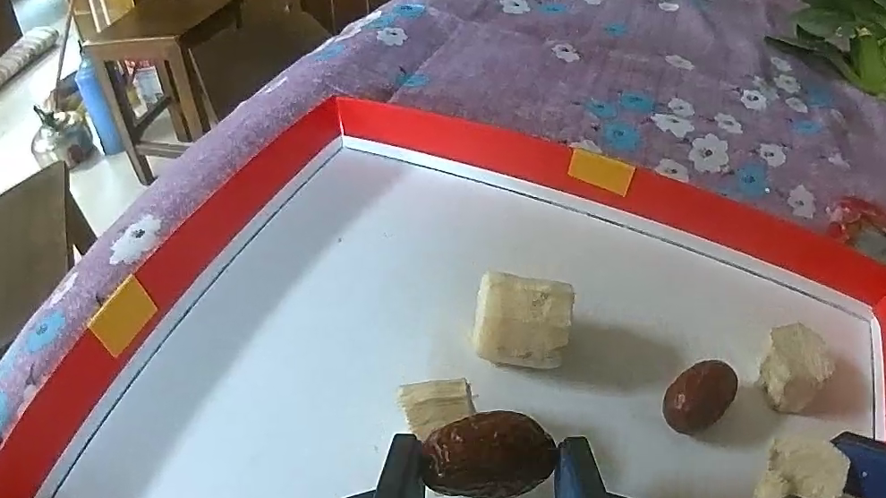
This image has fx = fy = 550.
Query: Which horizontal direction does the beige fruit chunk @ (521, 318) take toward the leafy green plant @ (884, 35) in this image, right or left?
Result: Right
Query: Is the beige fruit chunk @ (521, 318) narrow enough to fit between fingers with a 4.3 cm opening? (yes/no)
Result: Yes
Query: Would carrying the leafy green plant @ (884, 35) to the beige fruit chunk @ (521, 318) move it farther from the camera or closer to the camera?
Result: Closer
